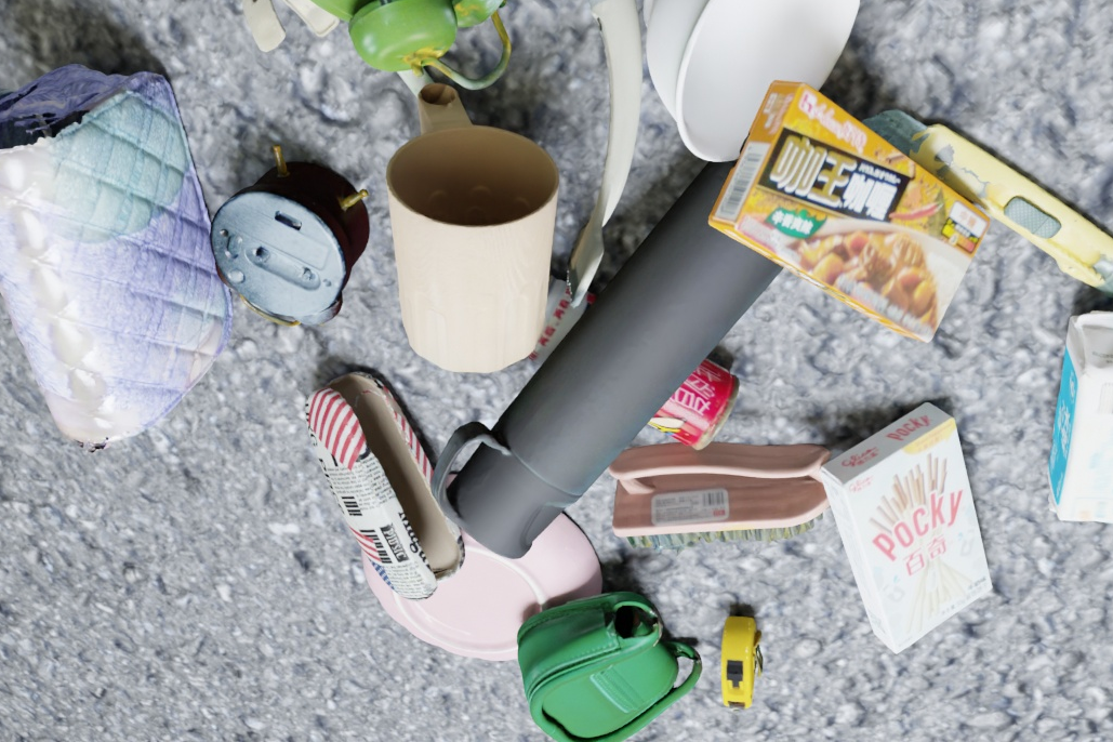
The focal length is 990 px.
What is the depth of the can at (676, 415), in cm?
60.7
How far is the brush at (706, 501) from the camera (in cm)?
64.6
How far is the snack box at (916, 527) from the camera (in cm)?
64.1
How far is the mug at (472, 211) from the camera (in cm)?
53.1
